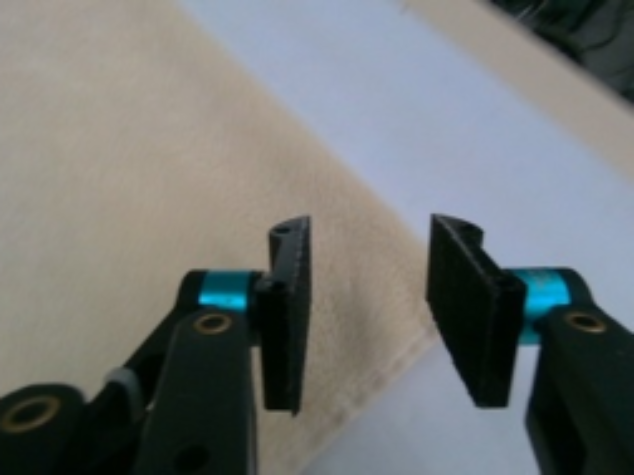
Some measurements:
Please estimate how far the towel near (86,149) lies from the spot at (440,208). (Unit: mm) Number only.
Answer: 151
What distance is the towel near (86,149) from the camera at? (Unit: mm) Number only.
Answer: 181
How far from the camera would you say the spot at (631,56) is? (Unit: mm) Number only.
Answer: 1280
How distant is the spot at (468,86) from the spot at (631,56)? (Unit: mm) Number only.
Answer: 1454
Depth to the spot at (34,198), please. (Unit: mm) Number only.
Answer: 167
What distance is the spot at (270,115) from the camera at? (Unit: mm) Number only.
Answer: 199
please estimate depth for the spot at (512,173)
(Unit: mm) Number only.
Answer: 196
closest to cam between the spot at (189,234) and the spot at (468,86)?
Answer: spot at (189,234)
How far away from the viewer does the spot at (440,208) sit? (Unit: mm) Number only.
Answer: 182
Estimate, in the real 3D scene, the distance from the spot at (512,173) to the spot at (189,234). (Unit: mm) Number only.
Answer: 145
